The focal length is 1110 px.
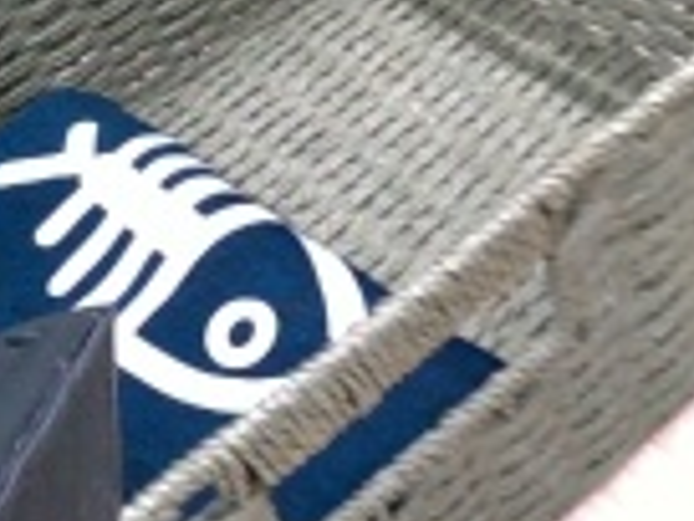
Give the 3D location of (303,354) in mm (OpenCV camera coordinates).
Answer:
(-12, 26, 302)

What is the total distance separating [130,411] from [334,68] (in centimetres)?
20.3

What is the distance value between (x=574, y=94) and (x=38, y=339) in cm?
35.3

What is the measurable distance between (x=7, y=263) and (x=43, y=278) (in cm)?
1.5

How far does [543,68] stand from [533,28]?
2.7 cm

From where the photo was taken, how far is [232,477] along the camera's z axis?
206 mm

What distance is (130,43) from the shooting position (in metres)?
0.450

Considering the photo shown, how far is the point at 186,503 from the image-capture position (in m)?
0.207

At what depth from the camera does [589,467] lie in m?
0.302

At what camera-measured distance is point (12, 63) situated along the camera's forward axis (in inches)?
16.54

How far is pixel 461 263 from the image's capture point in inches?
8.72

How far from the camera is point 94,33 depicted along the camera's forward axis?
0.438 metres

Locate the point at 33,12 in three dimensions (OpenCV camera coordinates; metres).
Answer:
(-0.117, -0.092, 0.415)

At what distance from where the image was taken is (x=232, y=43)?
0.481 metres

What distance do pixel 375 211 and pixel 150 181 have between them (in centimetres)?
8.7

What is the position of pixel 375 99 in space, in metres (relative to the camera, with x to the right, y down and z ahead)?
(0.011, -0.063, 0.440)

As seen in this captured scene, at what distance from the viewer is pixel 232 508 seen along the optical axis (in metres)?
0.212
